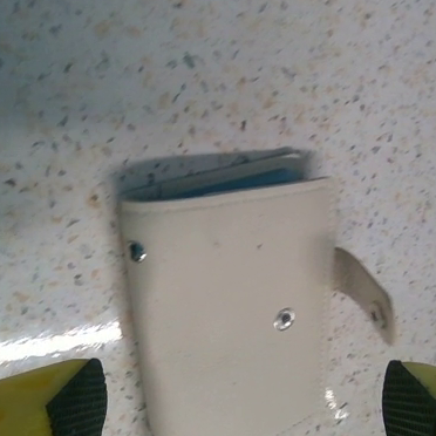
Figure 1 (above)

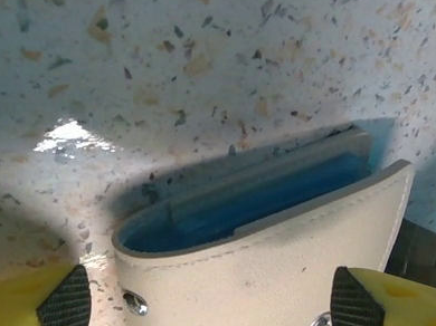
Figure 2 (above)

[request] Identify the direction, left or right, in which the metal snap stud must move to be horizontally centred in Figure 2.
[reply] right
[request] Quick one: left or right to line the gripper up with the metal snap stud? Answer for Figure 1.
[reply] right
